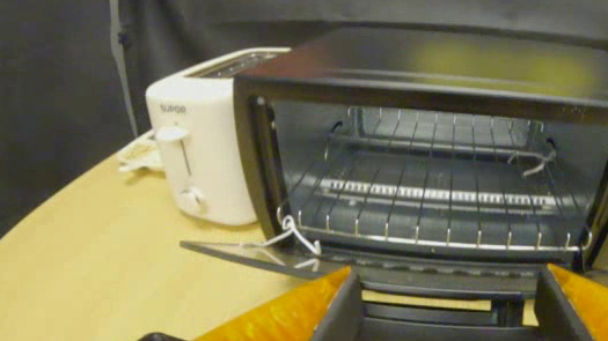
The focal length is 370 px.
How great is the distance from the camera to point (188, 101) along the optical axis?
313mm

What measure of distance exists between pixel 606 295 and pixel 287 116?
0.245 meters

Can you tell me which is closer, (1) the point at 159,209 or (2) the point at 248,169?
(2) the point at 248,169

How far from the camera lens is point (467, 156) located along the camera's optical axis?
1.229 ft

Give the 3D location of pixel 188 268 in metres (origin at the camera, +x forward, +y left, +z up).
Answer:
(0.331, 0.119, -0.105)

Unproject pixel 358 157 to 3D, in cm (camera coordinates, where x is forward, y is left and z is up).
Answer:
(40.1, -5.9, 1.6)

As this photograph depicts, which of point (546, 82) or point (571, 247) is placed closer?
point (546, 82)

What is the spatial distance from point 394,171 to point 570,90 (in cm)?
21.9

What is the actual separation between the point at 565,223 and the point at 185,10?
770 mm

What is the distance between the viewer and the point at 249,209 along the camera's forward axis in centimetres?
36.5

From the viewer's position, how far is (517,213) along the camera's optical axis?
282 millimetres

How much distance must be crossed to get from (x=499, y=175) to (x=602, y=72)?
0.161 meters

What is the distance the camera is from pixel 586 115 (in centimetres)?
15.4

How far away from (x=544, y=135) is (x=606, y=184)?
171 mm

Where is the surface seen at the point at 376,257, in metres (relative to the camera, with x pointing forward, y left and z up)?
(0.275, -0.051, -0.076)

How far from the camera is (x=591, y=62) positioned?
23.3 cm

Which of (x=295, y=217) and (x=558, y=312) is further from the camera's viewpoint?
(x=295, y=217)

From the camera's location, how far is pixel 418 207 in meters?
0.316

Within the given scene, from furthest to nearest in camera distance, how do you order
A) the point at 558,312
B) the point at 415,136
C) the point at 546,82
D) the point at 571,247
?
the point at 415,136, the point at 571,247, the point at 546,82, the point at 558,312

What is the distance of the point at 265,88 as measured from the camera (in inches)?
9.07

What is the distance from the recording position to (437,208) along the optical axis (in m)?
0.310

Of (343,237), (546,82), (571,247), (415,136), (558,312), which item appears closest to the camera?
(558,312)

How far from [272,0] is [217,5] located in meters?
0.127
